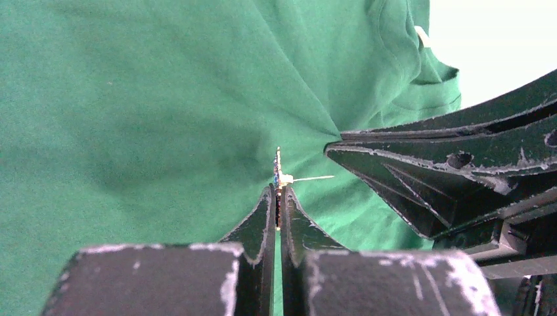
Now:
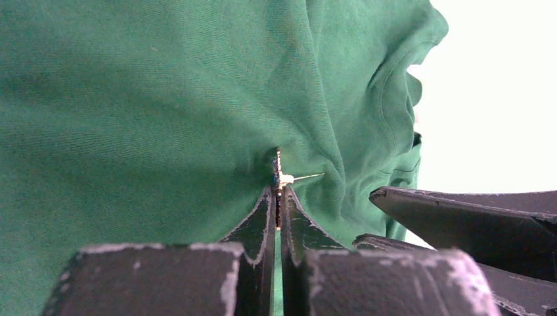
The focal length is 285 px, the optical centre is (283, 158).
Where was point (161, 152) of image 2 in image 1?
[145, 155]
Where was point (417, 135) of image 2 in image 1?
[452, 70]
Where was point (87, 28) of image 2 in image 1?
[61, 83]
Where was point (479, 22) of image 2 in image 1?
out of view
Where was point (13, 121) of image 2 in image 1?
[35, 160]
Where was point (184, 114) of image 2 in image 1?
[155, 121]
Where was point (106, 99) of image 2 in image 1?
[90, 128]
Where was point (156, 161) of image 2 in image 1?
[143, 163]
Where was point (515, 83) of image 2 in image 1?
out of view
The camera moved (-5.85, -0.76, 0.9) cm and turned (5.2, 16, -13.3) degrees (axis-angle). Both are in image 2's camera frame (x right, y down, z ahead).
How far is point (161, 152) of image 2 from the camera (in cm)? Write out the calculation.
Same point in image 1: (145, 155)
Lens distortion: small
Corrected for the turn = (145, 155) rotated by (-5.2, -16, 13.3) degrees = (32, 134)
Disparity in x = 32 - 161 = -129 px
Pixels from centre = 32 - 283 = -251 px
Depth = (focal length * move right - pixels from centre * move ahead) / disparity = (285 * (-5.85) - (-251) * 0.9) / (-129) = (-1667.25 - (-225.9)) / (-129) = -1441.35 / (-129) = 11.2 cm
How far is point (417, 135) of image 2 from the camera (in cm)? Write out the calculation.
Same point in image 1: (452, 70)
Lens distortion: small
Corrected for the turn = (452, 70) rotated by (-5.2, -16, 13.3) degrees = (367, 133)
Disparity in x = 367 - 417 = -50 px
Pixels from centre = 367 - 283 = 84 px
Depth = (focal length * move right - pixels from centre * move ahead) / disparity = (285 * (-5.85) - 84 * 0.9) / (-50) = (-1667.25 - 75.6) / (-50) = -1742.85 / (-50) = 34.9 cm
